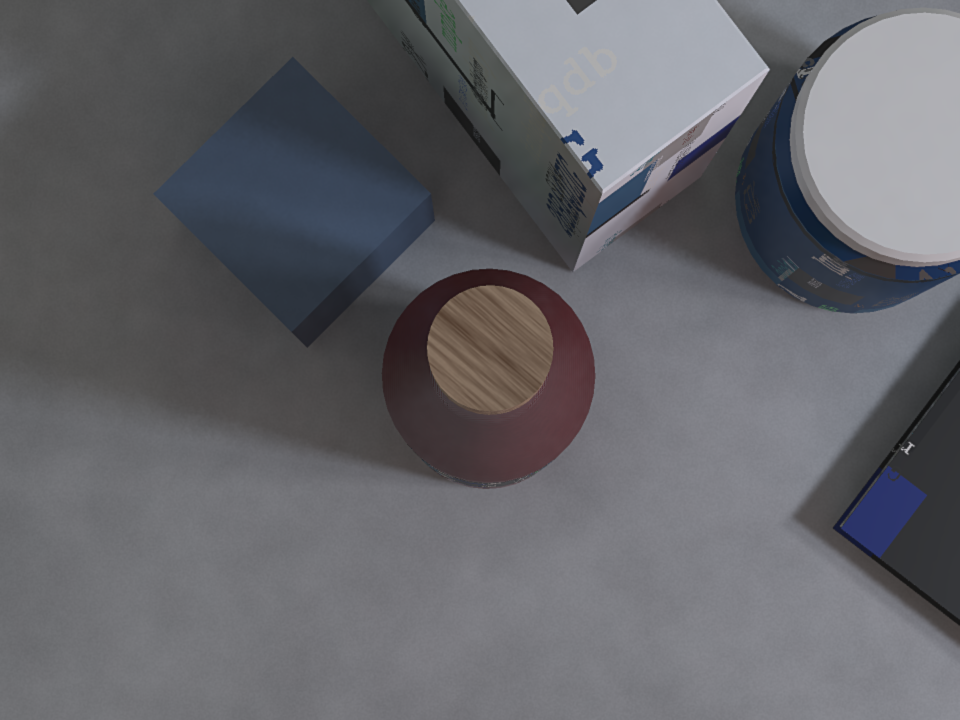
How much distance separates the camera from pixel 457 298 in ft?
1.678

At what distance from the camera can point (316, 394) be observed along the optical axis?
0.741 metres

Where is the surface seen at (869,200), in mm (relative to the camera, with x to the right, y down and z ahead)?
(112, -46, 617)

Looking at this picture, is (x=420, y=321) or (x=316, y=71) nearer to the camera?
(x=420, y=321)

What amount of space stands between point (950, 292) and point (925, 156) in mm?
135

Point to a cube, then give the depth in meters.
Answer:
[299,201], 0.683 meters

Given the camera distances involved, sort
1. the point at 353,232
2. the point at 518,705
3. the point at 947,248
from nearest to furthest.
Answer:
the point at 947,248, the point at 353,232, the point at 518,705

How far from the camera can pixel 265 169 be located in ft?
2.244

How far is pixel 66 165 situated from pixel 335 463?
14.0 cm

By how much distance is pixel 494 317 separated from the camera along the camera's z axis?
0.511 metres

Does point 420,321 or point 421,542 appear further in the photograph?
point 421,542

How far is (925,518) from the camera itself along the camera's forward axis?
720 mm

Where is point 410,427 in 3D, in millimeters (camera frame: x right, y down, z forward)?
(-19, 19, 592)

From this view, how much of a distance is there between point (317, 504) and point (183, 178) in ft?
0.415

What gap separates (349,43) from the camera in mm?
750

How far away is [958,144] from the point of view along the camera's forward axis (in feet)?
2.030

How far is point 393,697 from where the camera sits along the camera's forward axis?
28.88 inches

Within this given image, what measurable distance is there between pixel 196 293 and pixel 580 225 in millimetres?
163
